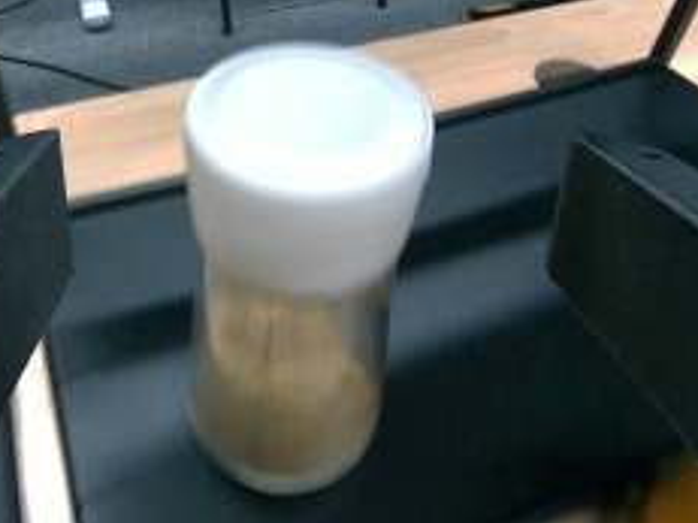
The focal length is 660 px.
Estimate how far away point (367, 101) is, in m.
0.144
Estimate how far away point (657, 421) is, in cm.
22.7
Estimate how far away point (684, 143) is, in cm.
35.1
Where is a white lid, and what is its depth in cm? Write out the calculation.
Location: (306, 116)
Opposite edges: (289, 289), (319, 46)
Span in the image = sqrt((319 - 289)**2 + (289 - 46)**2) = 245 px
Real span ~ 5.7 cm
Distance = focal length * real span / span in the image = 660 * 5.7 / 245 = 15.4 cm
